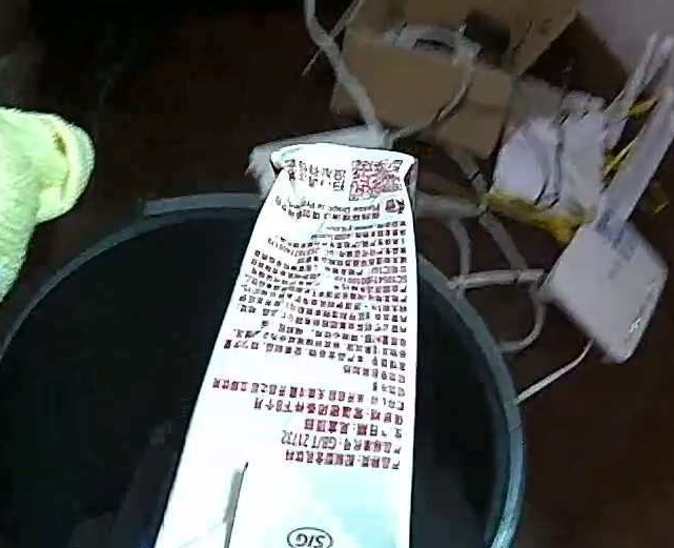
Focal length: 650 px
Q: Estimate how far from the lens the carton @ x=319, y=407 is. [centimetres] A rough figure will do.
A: about 10 centimeters
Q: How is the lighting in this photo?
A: The middle of the photo is brightly lit, while much of the surroundings are dark.
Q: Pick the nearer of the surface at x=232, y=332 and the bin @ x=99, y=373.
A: the surface at x=232, y=332
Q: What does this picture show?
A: A white drink carton with red printed text is over a dark round bin, with a white router, cables and a cardboard box on the floor behind it.
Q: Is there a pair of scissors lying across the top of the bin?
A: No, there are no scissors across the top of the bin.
